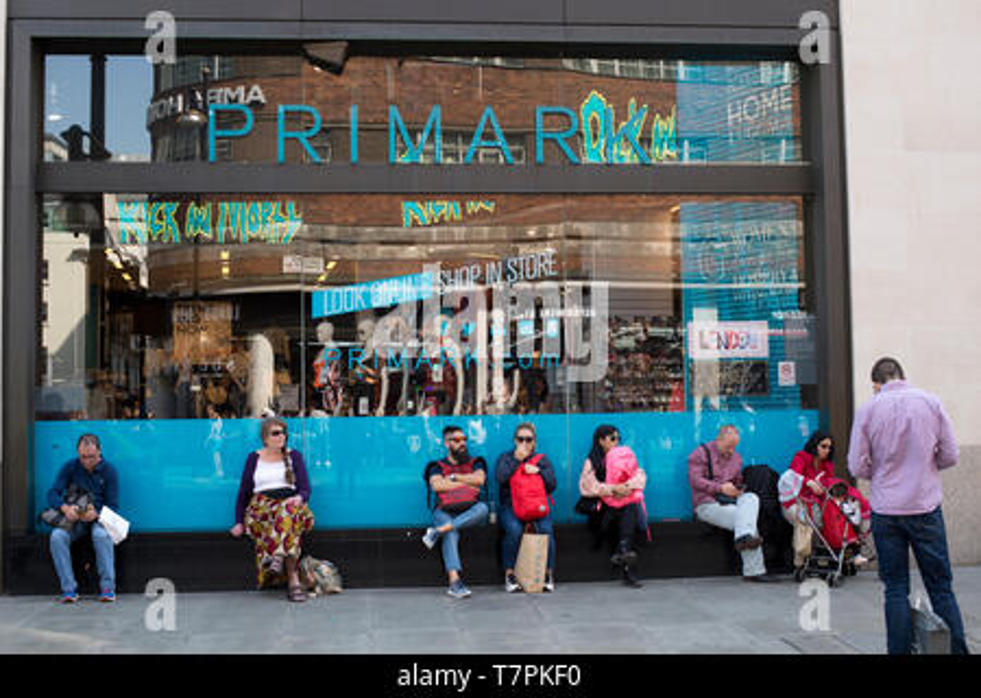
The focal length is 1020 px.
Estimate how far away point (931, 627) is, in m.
5.352
